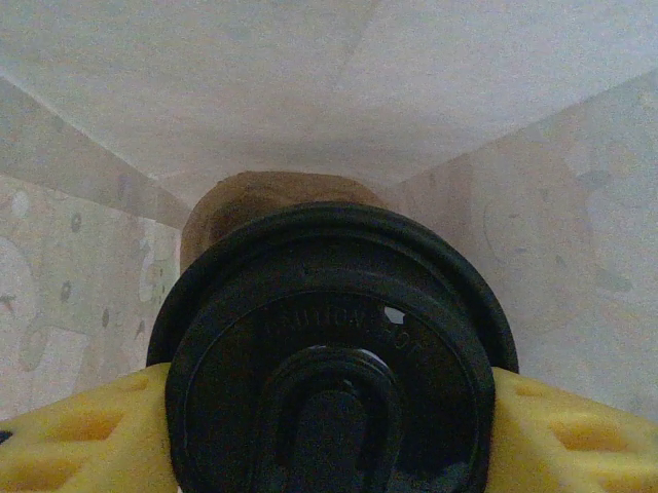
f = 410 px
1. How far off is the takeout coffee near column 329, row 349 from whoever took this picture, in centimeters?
7.6 cm
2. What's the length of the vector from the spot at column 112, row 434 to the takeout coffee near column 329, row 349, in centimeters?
3.8 cm
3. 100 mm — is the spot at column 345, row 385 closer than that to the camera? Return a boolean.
true
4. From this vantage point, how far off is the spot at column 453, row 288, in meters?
0.095 m
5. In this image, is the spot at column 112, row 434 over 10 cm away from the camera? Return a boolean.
false
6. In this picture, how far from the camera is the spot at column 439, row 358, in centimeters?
7.7 cm
